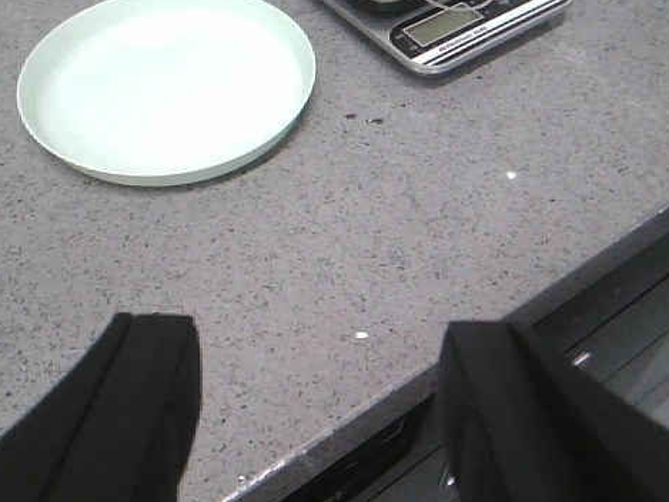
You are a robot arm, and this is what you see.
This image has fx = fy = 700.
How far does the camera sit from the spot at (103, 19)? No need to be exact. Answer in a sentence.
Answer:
That's 19 in.
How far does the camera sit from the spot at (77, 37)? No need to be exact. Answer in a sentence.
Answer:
That's 18 in.
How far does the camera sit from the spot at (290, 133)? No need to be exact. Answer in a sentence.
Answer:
That's 17 in.
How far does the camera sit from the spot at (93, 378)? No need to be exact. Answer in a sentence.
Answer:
That's 4 in.
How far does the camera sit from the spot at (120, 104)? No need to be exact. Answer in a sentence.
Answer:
That's 17 in.
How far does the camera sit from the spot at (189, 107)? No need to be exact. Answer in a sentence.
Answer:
That's 17 in.
